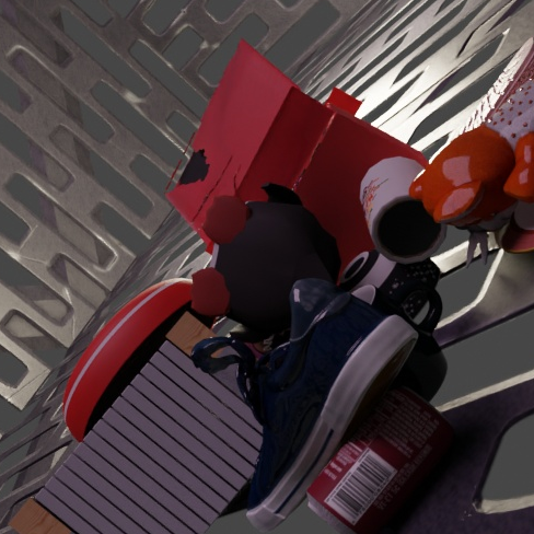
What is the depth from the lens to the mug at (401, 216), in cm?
99.4
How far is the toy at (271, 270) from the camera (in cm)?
103.2
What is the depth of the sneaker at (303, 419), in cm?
80.3
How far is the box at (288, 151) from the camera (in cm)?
112.5
